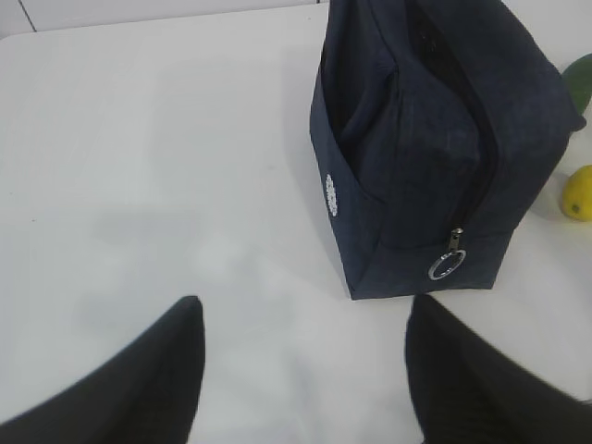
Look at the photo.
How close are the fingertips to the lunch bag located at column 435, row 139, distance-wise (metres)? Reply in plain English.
Distance from the fingertips to the lunch bag located at column 435, row 139: 0.161 m.
